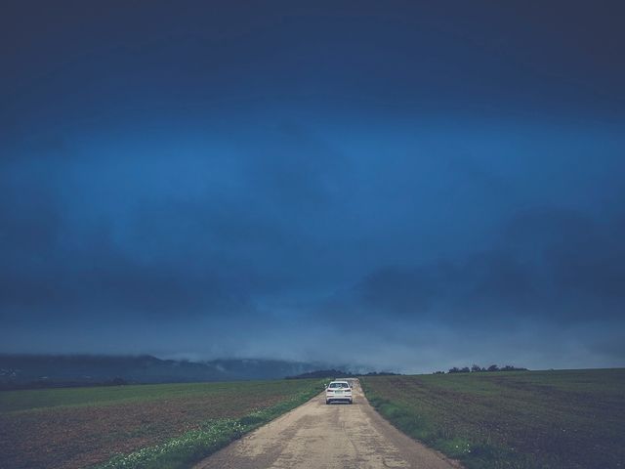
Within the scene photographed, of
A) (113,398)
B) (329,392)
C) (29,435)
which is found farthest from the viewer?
(113,398)

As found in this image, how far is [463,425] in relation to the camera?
2517 cm

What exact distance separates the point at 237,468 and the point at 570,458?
390 inches

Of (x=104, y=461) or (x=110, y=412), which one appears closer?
(x=104, y=461)

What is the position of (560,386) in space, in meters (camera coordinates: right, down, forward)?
(30.35, 18.61, 65.00)

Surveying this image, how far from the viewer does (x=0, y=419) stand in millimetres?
43438

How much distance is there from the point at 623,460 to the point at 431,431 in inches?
269

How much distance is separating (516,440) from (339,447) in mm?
6993

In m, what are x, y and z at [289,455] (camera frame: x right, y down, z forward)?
(-0.71, 6.83, 16.38)

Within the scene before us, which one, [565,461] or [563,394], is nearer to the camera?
[565,461]

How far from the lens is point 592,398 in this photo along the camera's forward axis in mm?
45031

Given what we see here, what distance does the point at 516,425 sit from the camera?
83.3 feet

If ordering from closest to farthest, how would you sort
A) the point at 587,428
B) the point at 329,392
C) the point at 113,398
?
the point at 587,428 → the point at 329,392 → the point at 113,398

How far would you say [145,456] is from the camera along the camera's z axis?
54.8 feet

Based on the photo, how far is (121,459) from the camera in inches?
674

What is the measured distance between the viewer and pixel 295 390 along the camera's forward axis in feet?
261

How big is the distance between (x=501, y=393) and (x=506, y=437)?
38.4 metres

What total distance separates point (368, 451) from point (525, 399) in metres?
34.8

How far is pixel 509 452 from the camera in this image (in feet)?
52.1

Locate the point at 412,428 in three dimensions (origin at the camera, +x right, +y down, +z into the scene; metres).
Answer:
(4.32, 8.36, 22.88)

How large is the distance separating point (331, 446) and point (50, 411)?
41.9m

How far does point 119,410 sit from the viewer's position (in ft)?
154

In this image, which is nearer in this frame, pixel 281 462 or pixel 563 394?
pixel 281 462
